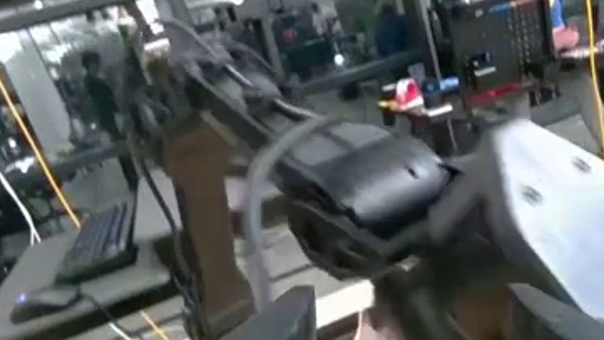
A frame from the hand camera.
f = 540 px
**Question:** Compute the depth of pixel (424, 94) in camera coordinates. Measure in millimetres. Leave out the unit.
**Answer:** 2547

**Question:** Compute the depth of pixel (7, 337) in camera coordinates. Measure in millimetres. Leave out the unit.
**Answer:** 923

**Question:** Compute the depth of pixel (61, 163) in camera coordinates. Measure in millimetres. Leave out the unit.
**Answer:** 3613

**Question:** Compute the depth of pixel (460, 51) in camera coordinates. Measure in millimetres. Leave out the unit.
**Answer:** 2217

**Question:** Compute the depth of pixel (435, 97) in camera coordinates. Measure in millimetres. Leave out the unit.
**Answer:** 2488

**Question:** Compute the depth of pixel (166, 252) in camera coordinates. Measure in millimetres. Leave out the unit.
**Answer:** 986

